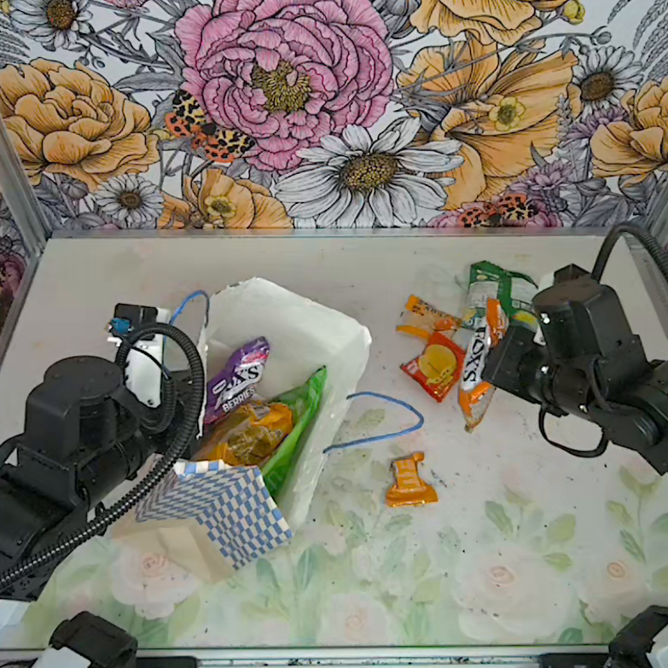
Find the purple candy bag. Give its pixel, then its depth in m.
(236, 380), 0.868 m
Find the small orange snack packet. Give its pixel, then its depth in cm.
(407, 488), 90.5 cm
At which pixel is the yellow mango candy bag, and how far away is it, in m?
(256, 429), 0.839 m
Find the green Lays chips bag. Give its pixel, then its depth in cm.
(305, 401), 84.1 cm
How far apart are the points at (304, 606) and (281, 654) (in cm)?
6.1
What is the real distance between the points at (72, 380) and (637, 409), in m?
0.430
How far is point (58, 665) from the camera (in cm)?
62.4
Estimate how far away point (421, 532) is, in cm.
87.6
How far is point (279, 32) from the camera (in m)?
0.964
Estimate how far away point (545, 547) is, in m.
0.868
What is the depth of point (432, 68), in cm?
101.5
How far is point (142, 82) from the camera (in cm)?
101.6
